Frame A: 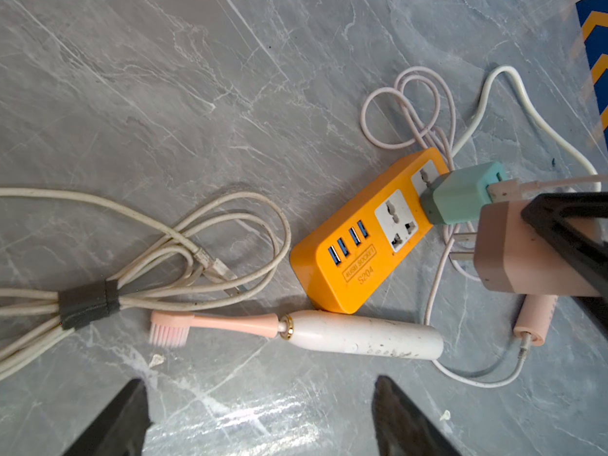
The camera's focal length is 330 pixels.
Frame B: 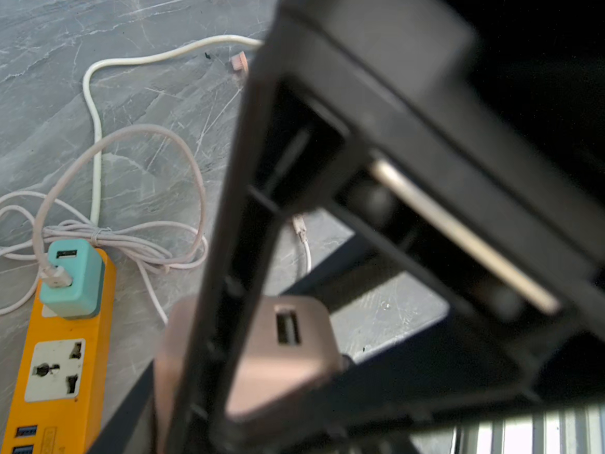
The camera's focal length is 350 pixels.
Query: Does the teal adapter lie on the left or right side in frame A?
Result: right
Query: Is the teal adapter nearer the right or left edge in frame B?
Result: left
